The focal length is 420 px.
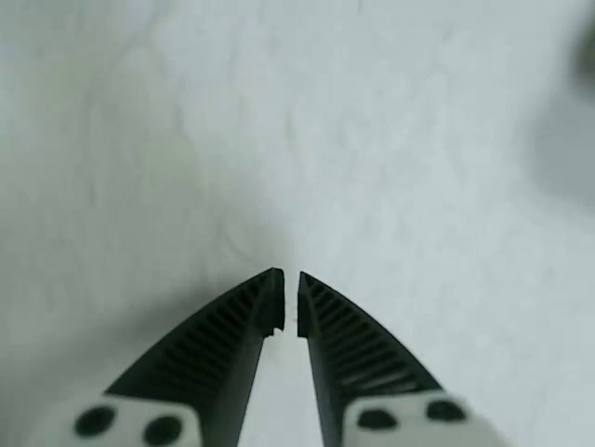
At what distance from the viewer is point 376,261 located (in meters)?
0.141

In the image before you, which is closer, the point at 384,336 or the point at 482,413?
the point at 384,336

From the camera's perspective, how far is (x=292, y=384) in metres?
0.133

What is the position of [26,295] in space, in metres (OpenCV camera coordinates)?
(-0.081, 0.021, 0.122)

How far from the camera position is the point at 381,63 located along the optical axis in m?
0.146

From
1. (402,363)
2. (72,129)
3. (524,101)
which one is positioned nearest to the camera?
(402,363)

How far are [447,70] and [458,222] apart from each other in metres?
0.054

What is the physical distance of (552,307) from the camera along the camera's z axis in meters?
0.151

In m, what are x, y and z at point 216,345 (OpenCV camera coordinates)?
(-0.021, 0.028, 0.097)

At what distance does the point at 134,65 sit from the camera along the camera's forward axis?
0.133m

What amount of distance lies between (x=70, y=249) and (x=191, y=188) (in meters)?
0.040

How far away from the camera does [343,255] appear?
13.9 centimetres

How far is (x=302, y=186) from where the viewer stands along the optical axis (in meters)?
0.138

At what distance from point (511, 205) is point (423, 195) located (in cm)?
3.4

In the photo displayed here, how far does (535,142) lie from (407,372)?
109 mm

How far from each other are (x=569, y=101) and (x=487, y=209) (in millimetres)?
54

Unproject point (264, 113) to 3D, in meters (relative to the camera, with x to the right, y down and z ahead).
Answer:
(-0.014, -0.036, 0.138)

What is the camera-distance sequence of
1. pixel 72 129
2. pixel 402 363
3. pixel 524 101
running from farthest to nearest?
pixel 524 101
pixel 72 129
pixel 402 363

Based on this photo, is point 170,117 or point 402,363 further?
point 170,117

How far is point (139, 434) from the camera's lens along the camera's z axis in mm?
71

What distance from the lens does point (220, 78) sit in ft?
0.446

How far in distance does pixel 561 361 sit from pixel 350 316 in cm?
9.3

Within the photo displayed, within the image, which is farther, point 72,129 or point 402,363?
point 72,129
